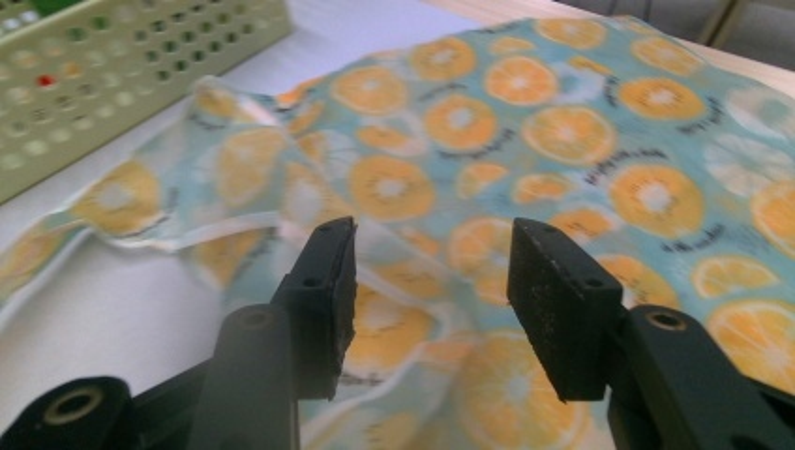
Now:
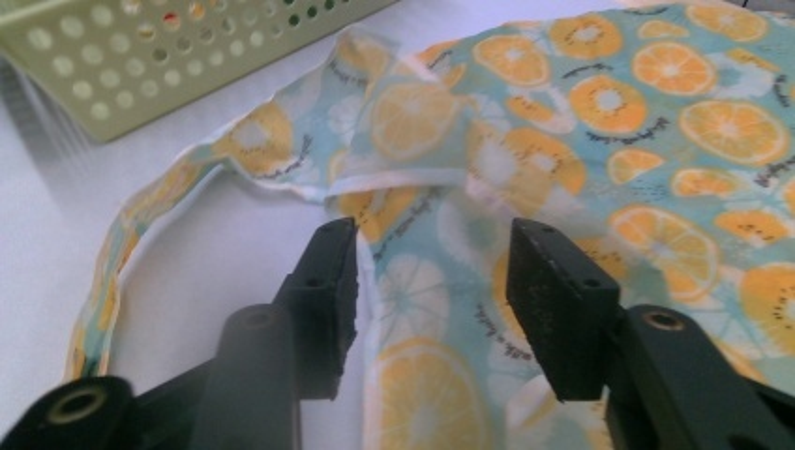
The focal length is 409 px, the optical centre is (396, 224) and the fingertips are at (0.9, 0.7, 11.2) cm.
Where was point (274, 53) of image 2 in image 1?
[147, 110]
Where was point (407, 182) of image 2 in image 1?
[246, 227]
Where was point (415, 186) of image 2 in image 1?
[254, 229]
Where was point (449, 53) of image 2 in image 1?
[312, 90]
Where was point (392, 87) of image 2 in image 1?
[235, 135]
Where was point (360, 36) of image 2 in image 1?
[216, 87]
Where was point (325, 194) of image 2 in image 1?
[181, 246]
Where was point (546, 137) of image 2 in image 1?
[398, 162]
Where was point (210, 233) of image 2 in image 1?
[73, 299]
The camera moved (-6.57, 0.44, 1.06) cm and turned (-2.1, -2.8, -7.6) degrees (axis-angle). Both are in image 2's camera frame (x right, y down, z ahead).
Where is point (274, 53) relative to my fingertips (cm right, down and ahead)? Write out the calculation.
Match in image 1: (147, 110)
Lens distortion: small
Without the rotation = (147, 110) rotated by (2.1, 2.8, 7.6) degrees = (189, 67)
Parallax in x = 189 − 274 = -85 px
Pixels from centre = 189 − 396 = -207 px
Depth = (focal length × move right − pixels from centre × move ahead) ÷ parallax = (409 × (-6.57) − (-207) × 1.06) ÷ (-85) = (-2687.13 − (-219.42)) ÷ (-85) = -2467.71 ÷ (-85) = 29.0 cm
Right of the camera = (x − centre x) × depth ÷ focal length = (274 − 396) × 29.0 ÷ 409 = -8.7 cm
Down from the camera = (y − centre y) × depth ÷ focal length = (53 − 224) × 29.0 ÷ 409 = -12.1 cm
From the fingertips = (right, down, depth) − fingertips = (-8.7, -12.1, 29.0) − (0.9, 0.7, 11.2) = (-9.6, -12.8, 17.8) cm
Between the fingers? no
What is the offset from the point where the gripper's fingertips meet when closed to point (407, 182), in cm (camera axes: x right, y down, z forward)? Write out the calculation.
Match in image 1: (246, 227)
Lens distortion: small
Without the rotation = (246, 227) rotated by (2.1, 2.8, 7.6) degrees = (270, 194)
Parallax in x = 270 − 407 = -137 px
Pixels from centre = 270 − 396 = -126 px
Depth = (focal length × move right − pixels from centre × move ahead) ÷ parallax = (409 × (-6.57) − (-126) × 1.06) ÷ (-137) = (-2687.13 − (-133.56)) ÷ (-137) = -2553.57 ÷ (-137) = 18.6 cm
Right of the camera = (x − centre x) × depth ÷ focal length = (407 − 396) × 18.6 ÷ 409 = 0.5 cm
Down from the camera = (y − centre y) × depth ÷ focal length = (182 − 224) × 18.6 ÷ 409 = -1.9 cm
From the fingertips = (right, down, depth) − fingertips = (0.5, -1.9, 18.6) − (0.9, 0.7, 11.2) = (-0.4, -2.6, 7.4) cm
Between the fingers? no
